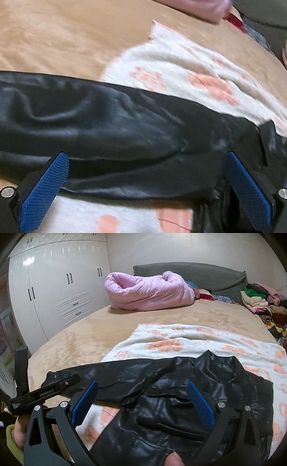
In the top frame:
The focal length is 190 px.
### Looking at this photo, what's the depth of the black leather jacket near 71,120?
0.205 meters.

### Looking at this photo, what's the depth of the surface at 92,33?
0.371 meters.

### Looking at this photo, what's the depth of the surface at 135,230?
0.172 meters.

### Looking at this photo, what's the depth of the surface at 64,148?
0.181 meters.

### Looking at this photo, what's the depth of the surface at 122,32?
0.427 meters.

